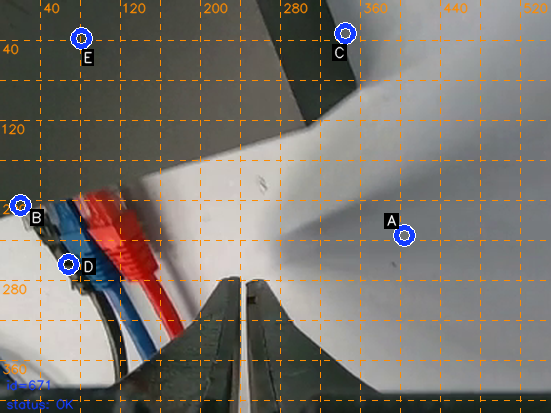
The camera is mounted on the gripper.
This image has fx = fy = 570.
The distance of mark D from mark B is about one inch.
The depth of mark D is eight inches.
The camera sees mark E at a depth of five inches.
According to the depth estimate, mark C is five inches from the camera.
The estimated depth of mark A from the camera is five inches.
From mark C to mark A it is two inches.
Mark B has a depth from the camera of seven inches.
